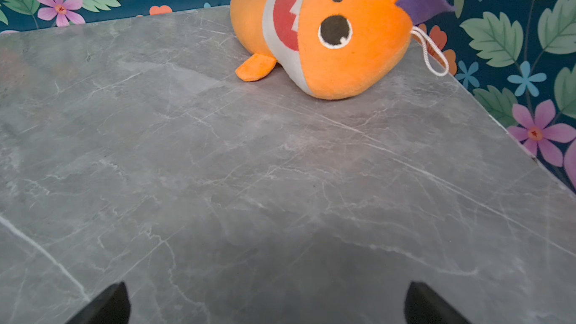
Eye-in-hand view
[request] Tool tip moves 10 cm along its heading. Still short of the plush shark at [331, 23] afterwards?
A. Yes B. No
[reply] A.
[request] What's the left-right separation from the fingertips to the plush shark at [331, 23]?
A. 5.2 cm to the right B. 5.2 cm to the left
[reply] A.
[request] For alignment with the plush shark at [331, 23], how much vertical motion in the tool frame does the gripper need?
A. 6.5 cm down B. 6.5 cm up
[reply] B.
